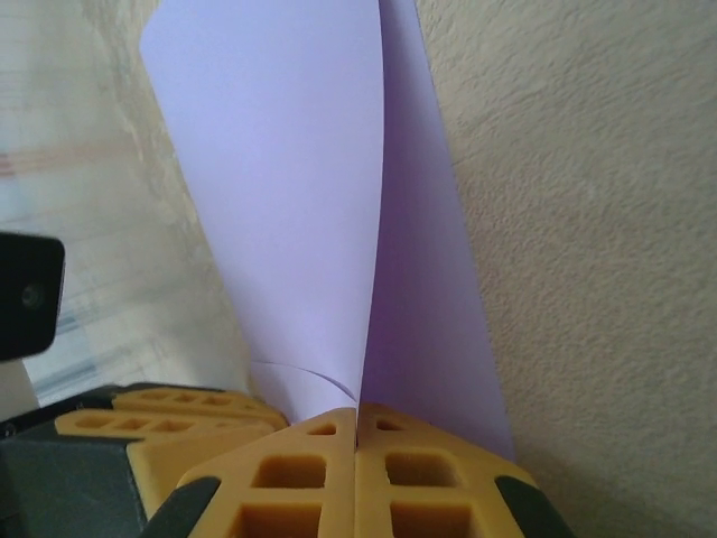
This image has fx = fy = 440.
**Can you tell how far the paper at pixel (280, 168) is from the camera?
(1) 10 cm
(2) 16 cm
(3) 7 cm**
1

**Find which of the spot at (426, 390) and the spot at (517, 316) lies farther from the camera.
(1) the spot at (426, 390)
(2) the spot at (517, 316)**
1

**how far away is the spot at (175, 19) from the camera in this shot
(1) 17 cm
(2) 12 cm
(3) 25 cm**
2

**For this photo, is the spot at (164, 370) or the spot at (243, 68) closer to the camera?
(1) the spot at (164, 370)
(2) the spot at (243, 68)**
2

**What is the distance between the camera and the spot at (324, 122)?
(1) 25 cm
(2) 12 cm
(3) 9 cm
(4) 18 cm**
3

